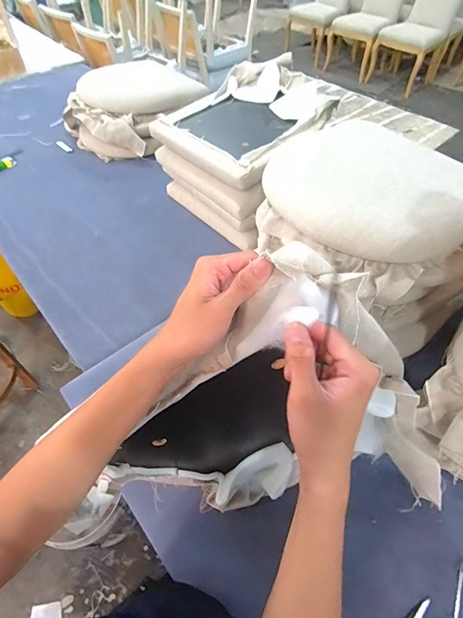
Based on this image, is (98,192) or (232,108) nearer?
(232,108)

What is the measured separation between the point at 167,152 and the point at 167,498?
100.0 centimetres

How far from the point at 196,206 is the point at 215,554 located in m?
0.97

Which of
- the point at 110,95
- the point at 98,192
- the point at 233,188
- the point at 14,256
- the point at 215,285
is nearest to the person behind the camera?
the point at 215,285

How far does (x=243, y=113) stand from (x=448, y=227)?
77.0 cm

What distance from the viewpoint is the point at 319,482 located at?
10.85 inches

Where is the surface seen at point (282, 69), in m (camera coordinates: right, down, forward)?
(0.166, -0.784, 1.157)

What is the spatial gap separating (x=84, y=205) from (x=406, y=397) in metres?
1.20

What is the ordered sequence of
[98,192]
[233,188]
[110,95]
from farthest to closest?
[110,95] → [98,192] → [233,188]

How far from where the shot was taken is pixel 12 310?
1.89 m

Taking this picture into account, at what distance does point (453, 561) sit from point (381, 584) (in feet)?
0.46

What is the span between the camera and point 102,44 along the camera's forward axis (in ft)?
7.52

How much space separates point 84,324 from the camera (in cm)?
100.7

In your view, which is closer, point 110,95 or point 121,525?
point 121,525

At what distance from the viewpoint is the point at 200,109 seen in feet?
3.82

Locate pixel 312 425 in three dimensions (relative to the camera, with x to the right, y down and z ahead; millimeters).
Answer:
(64, 92, 279)

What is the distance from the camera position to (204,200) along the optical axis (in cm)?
112.4

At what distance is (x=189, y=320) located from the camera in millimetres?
309

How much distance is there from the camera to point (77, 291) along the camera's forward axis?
1.03 meters

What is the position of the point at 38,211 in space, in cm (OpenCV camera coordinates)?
(-69.8, -35.2, 127.3)

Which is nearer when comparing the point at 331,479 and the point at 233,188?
the point at 331,479

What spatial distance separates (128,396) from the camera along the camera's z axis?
1.082 feet

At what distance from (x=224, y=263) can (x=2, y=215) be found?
1264 mm
